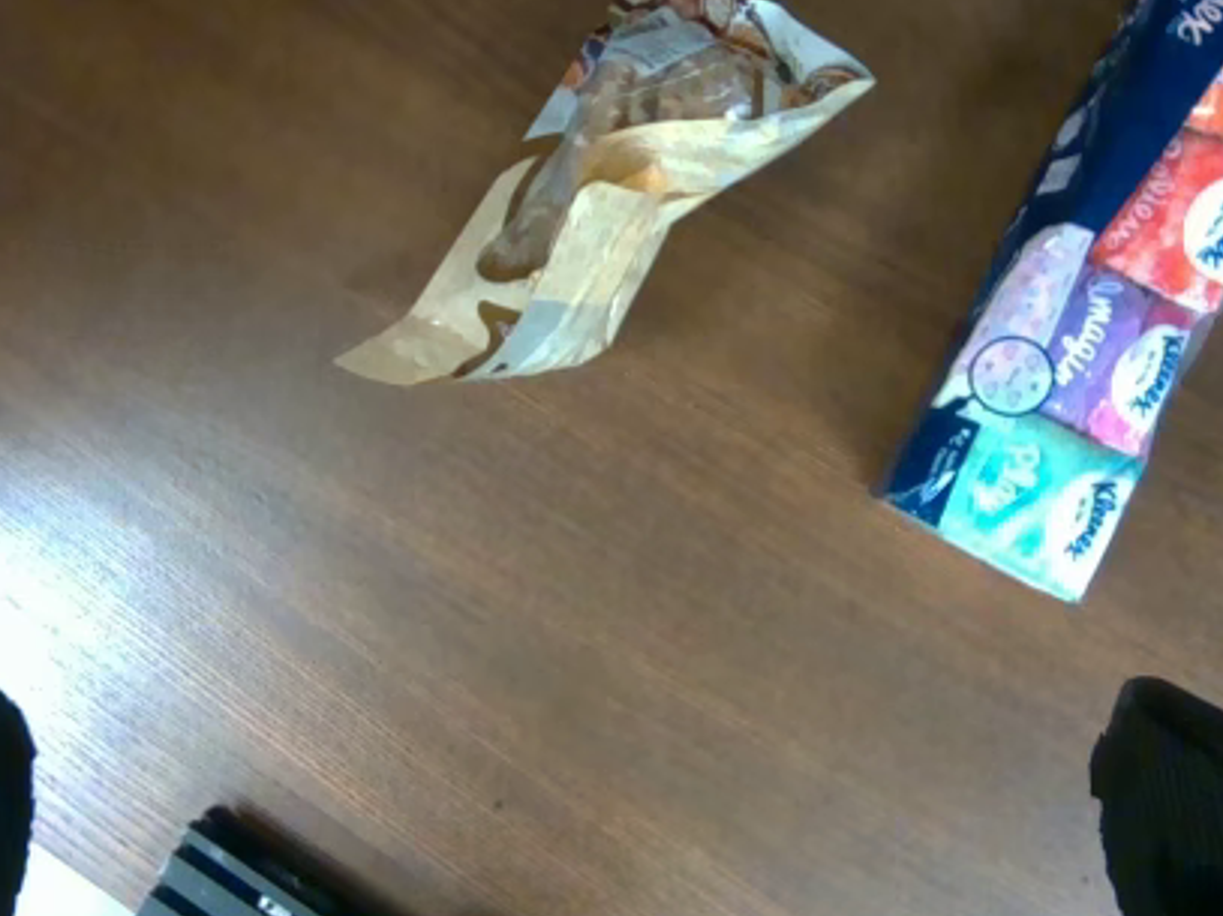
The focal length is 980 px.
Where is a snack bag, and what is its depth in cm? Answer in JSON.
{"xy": [704, 82], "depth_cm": 34.3}
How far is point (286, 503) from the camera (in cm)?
41.7
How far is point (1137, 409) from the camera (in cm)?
32.2
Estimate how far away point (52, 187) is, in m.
0.439
